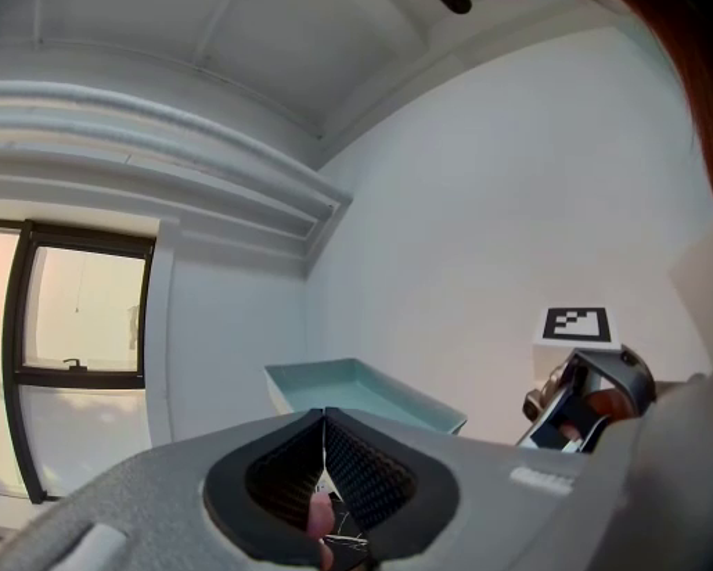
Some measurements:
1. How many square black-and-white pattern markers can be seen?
There is one black-and-white marker.
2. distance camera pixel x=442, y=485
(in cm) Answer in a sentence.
The camera is 4.2 cm from pixel x=442, y=485.
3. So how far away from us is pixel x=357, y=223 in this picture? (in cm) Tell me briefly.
Around 131.1 cm.
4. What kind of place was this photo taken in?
It was taken indoors, in a room with plain white walls and exposed pipes near the ceiling.
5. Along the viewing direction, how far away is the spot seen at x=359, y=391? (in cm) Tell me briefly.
28.0 cm, roughly.
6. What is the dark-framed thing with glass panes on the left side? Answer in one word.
Window
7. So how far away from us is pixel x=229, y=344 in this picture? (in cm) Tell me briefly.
104.4 cm.
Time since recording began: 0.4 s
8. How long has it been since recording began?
0.4 seconds
